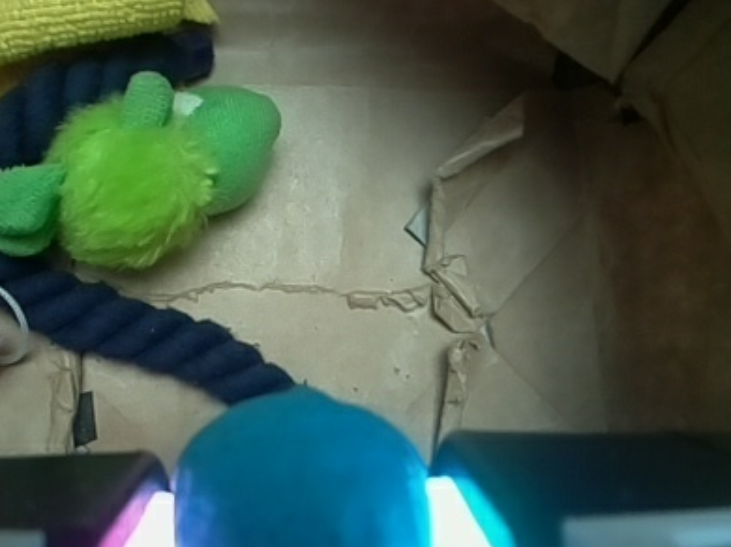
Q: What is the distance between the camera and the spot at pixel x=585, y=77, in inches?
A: 8.0 inches
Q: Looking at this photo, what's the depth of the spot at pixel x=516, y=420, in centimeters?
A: 19.5 centimeters
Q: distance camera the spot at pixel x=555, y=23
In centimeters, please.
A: 14.8 centimeters
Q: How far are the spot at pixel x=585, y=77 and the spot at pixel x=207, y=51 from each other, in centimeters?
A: 11.9 centimeters
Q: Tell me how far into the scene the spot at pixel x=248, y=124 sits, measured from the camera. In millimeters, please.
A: 152 millimeters
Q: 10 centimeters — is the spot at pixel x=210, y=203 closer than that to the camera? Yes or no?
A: no
